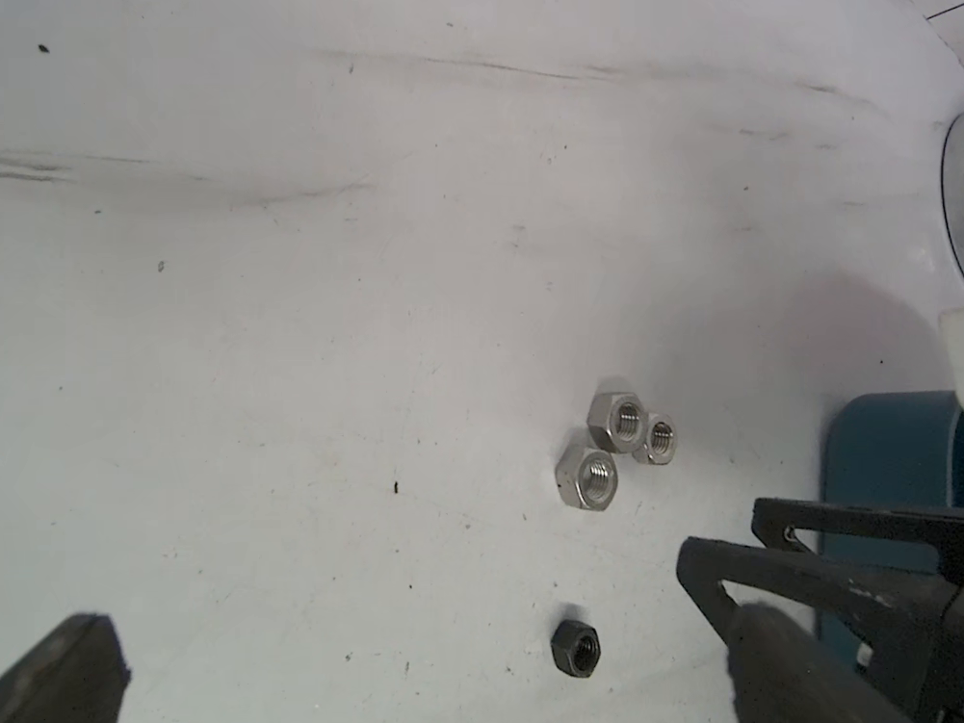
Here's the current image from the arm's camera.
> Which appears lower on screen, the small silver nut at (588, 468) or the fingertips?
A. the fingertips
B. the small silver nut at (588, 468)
A
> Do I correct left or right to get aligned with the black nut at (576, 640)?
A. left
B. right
B
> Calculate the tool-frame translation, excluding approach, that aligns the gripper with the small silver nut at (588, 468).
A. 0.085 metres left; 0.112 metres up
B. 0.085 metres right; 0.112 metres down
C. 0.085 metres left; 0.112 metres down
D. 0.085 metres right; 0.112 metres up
B
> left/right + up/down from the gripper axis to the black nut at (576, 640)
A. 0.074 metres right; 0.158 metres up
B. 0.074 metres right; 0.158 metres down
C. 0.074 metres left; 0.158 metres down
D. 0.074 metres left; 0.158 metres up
B
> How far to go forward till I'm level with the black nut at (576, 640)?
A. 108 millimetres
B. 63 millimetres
A
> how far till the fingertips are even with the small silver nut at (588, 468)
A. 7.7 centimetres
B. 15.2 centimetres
B
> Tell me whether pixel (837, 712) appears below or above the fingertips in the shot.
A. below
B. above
A
